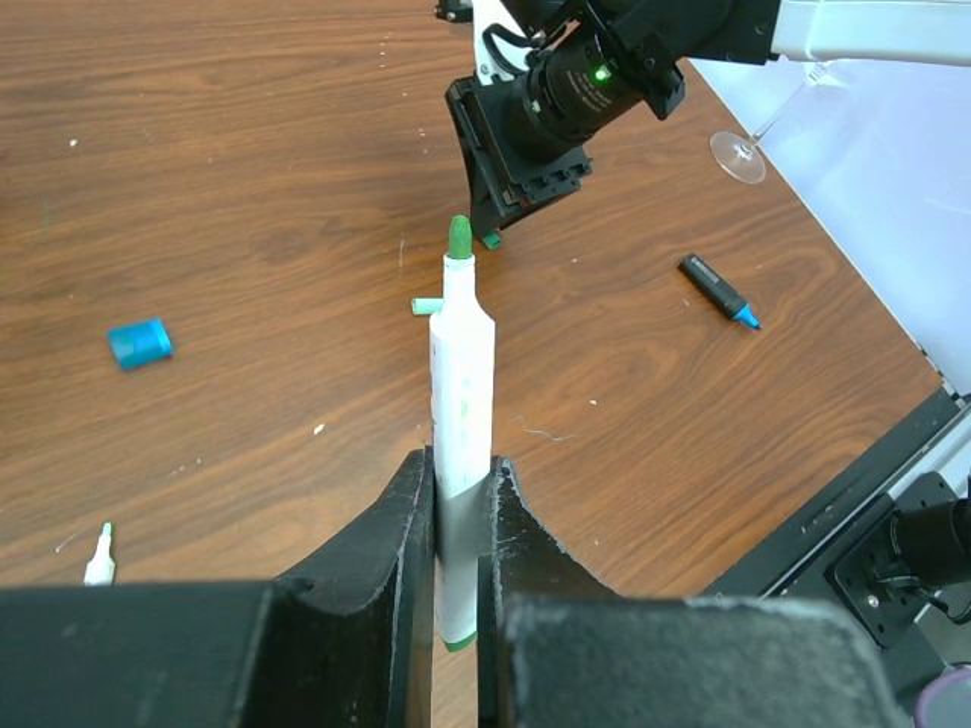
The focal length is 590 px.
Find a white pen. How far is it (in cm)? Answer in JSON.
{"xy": [458, 381], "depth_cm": 11.2}
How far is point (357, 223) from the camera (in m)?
0.470
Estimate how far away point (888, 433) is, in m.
0.587
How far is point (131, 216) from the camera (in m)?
0.406
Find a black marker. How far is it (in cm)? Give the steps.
Position in the image: (716, 290)
Opposite edges: (685, 258), (756, 328)
Size in the image = √((756 - 685)² + (328 - 258)²) = 100 px
Real size ≈ 9.7 cm
Depth = focal length × real size / size in the image = 590 × 9.7 / 100 = 57.2 cm
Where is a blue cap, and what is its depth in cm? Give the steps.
Position in the image: (141, 343)
Opposite edges: (134, 324), (147, 363)
Size in the image = √((147 - 134)² + (363 - 324)²) = 41 px
Real size ≈ 2.5 cm
Depth = focal length × real size / size in the image = 590 × 2.5 / 41 = 36.0 cm
